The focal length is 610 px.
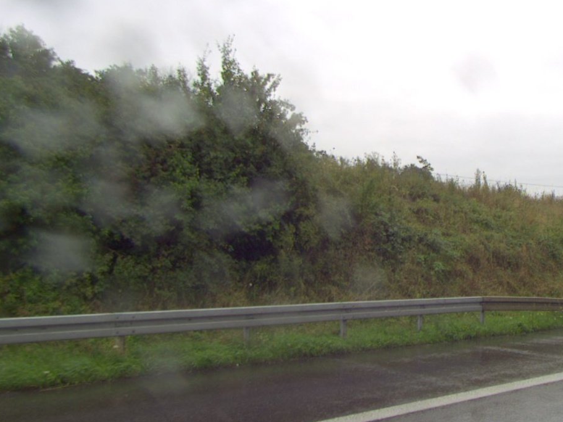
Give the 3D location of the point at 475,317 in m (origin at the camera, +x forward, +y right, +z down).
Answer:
(13.70, 4.52, 2.38)

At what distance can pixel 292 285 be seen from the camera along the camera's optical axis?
1468cm

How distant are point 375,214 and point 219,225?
5.72 m

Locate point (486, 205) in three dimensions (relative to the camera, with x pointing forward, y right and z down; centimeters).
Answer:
(2363, 814, -22)

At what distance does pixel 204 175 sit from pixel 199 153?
0.54 meters

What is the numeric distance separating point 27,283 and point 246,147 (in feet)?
18.1

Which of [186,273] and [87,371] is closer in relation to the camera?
[87,371]

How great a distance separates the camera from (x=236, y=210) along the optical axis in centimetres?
1360

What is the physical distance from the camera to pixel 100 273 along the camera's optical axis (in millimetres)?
11925

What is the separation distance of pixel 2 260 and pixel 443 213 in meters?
14.5

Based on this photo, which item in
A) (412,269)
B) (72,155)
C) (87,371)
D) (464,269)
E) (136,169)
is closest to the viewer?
(87,371)

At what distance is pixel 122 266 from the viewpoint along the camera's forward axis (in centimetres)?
1214

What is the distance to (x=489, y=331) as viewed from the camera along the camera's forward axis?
12421mm

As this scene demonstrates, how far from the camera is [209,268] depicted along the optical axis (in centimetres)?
1321

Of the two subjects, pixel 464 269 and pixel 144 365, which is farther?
pixel 464 269

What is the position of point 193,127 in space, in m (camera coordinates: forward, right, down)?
(13.84, -1.85, -1.72)

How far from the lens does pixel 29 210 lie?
1115 cm

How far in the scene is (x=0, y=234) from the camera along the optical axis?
457 inches

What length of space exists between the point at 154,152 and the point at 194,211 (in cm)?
147

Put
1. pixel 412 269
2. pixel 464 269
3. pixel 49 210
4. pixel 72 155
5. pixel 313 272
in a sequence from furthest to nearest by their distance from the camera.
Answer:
pixel 464 269 → pixel 412 269 → pixel 313 272 → pixel 72 155 → pixel 49 210

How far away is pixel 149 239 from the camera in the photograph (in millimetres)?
13049

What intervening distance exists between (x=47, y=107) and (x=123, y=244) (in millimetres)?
2929

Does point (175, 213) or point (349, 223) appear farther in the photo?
point (349, 223)
